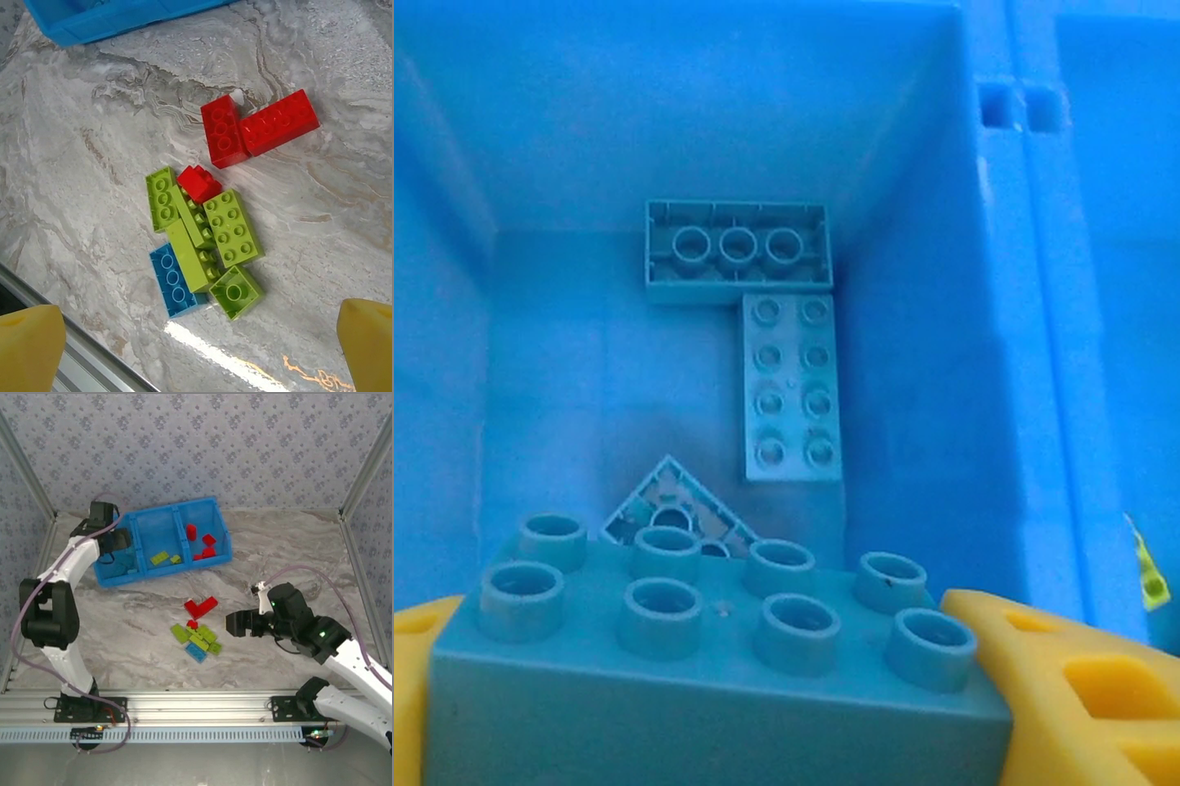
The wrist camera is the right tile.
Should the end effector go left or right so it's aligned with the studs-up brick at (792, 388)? right
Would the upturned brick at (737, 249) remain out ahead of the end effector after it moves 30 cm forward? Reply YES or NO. NO
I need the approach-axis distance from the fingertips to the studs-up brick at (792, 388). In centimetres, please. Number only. 12.5
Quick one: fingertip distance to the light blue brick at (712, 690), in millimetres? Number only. 30
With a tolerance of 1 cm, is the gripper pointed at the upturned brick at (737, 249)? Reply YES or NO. NO
